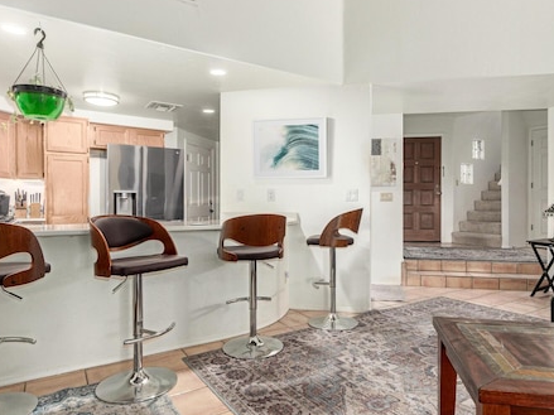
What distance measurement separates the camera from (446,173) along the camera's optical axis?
281 inches

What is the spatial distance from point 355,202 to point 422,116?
167 inches

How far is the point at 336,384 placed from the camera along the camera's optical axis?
226 centimetres

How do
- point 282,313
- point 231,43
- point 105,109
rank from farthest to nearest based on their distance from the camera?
point 105,109 > point 282,313 > point 231,43

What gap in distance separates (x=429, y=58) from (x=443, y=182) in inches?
156

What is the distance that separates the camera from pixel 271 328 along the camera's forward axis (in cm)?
333

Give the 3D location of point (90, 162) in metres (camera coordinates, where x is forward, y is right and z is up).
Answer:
(5.28, -2.55, 0.62)

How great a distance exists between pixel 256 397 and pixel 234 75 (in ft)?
8.66

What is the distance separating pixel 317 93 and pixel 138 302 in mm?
2656

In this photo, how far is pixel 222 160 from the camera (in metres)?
4.10

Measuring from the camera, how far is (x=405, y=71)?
371 cm

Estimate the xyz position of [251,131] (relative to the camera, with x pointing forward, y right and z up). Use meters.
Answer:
(4.00, -0.26, 0.80)

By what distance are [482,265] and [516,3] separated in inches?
121

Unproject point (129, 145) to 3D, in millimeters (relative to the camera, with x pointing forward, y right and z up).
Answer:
(5210, -1994, 837)

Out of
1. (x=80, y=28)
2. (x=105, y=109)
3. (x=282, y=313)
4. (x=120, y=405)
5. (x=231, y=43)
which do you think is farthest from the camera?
(x=105, y=109)

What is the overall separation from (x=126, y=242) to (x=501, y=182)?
627cm

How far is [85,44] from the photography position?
2805 mm

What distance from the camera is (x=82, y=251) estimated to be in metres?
2.54

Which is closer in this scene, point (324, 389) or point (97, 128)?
point (324, 389)

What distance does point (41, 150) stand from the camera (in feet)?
16.0

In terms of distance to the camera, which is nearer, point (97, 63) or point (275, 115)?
point (97, 63)

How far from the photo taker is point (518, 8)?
3.50 metres

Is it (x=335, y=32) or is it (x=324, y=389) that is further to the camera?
(x=335, y=32)
